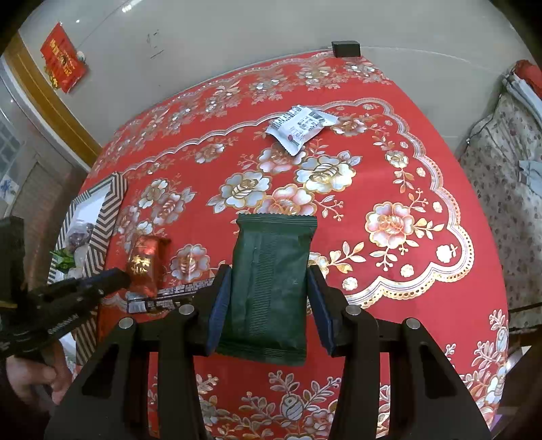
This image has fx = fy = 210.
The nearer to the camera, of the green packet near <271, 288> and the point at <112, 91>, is the green packet near <271, 288>.
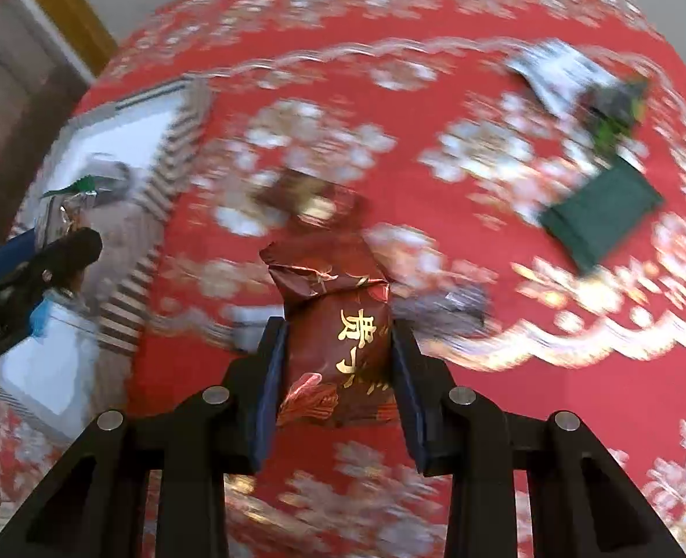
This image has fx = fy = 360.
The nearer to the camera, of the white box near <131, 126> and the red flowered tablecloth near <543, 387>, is the red flowered tablecloth.
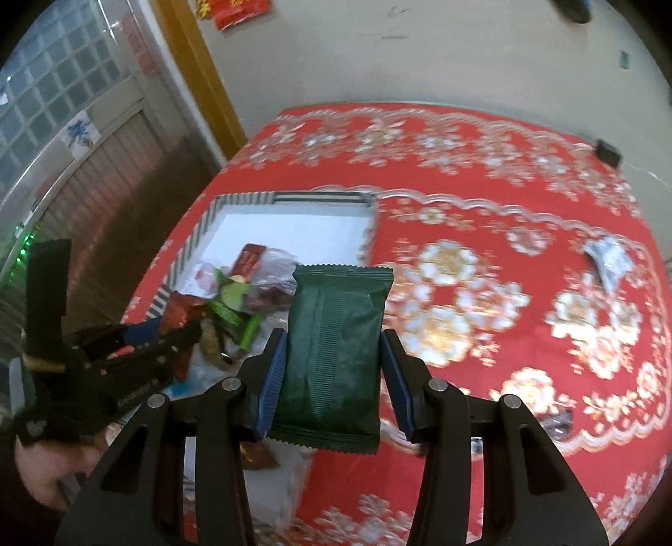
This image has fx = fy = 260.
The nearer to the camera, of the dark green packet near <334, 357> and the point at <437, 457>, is the point at <437, 457>.
